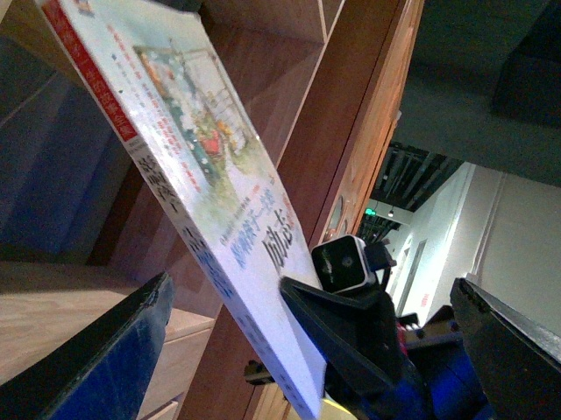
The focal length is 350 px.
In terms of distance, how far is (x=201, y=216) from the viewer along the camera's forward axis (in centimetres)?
14.9

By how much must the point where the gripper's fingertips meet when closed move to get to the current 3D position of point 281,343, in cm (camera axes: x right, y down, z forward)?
(-0.8, 4.3, 7.3)

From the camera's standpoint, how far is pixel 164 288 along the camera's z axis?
0.310 ft

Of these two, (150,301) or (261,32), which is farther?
(261,32)

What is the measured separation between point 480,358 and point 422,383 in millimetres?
165

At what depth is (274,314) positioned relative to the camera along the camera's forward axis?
18.0 centimetres

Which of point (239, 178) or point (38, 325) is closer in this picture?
point (239, 178)

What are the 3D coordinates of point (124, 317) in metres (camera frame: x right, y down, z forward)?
(-0.035, 0.023, 0.079)

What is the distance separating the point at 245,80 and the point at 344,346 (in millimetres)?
779

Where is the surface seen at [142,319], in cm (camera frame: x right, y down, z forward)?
(-3.2, 2.5, 8.2)

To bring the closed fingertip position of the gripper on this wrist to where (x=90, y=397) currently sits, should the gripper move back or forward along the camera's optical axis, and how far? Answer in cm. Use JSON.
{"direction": "back", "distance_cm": 3.6}

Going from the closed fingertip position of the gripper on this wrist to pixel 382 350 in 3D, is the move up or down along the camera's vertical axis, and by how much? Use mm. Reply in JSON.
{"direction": "down", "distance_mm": 58}

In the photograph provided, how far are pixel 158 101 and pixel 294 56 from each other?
764 mm

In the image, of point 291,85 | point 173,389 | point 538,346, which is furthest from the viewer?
point 291,85

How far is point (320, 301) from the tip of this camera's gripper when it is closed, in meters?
0.115

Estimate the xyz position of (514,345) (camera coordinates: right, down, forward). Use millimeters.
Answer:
(52, 29, 77)

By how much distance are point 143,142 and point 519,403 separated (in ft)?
0.450

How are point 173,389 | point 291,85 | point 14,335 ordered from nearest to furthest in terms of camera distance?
1. point 14,335
2. point 173,389
3. point 291,85

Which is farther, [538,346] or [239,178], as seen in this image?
[239,178]

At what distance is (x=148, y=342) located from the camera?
0.086 metres

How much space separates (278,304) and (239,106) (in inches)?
5.99

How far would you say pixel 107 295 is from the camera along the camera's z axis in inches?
24.11

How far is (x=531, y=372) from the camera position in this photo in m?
0.074

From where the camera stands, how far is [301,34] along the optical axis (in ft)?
2.707

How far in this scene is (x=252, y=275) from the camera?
174 millimetres

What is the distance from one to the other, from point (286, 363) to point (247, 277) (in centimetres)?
4.7

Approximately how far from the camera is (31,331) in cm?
40.6
